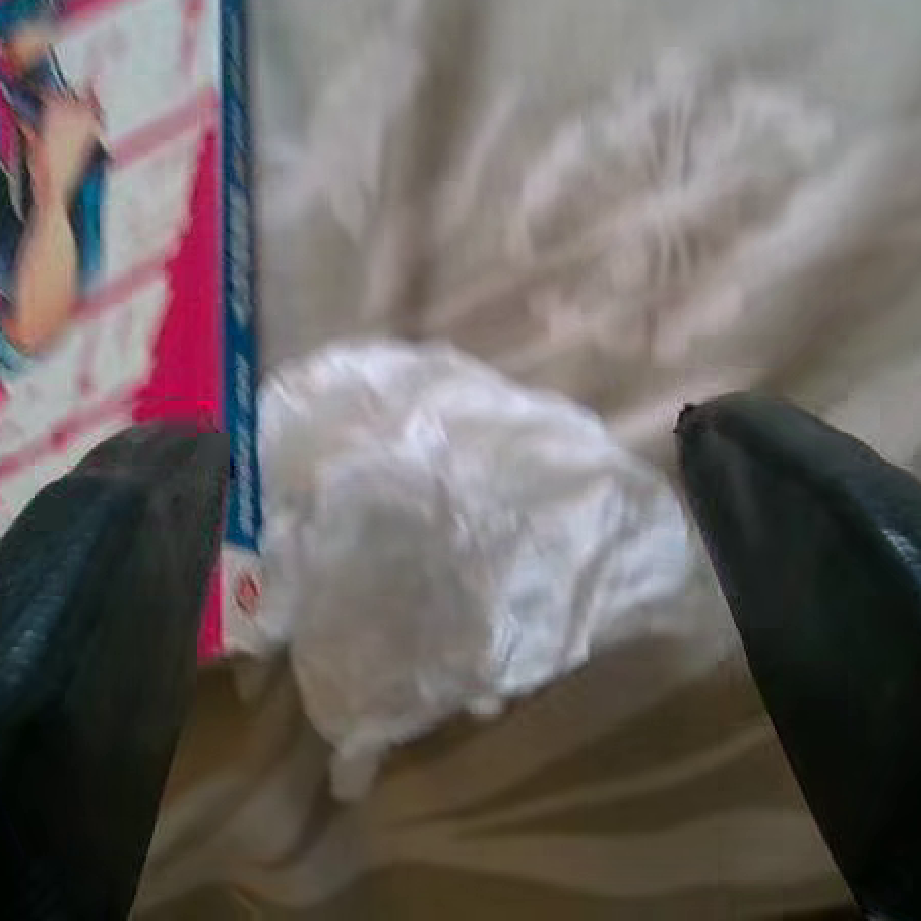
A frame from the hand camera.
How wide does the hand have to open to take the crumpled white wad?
Approximately 2.4 inches

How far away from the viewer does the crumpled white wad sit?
Approximately 4.8 inches

